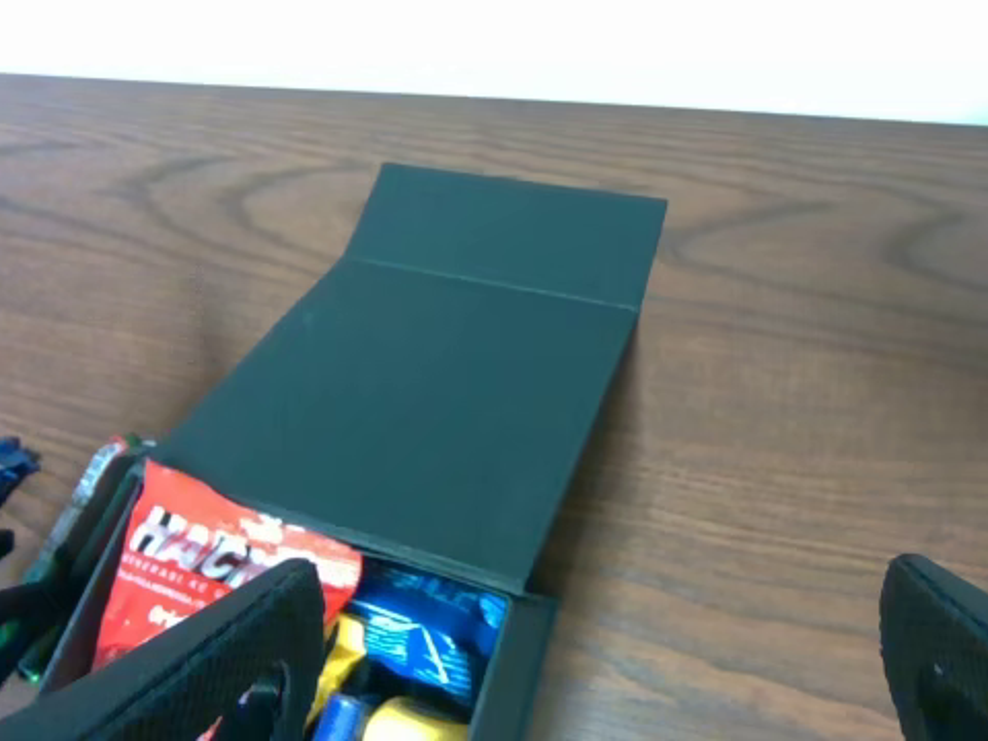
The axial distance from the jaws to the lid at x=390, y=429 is 0.214 m.
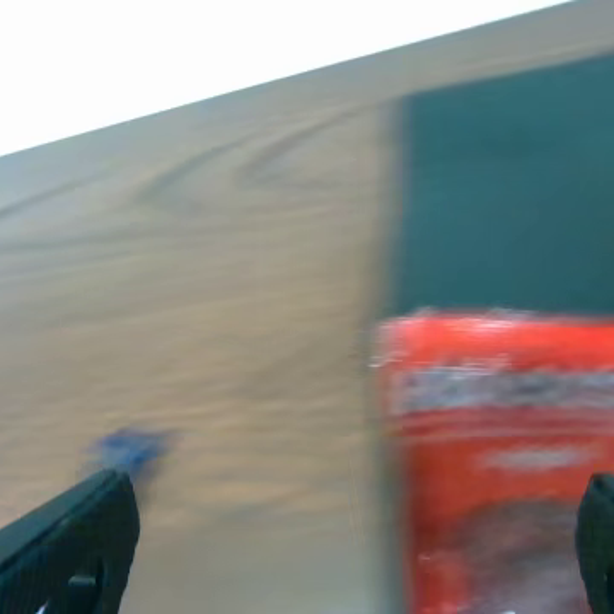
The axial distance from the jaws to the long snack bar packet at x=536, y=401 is 0.099 m.
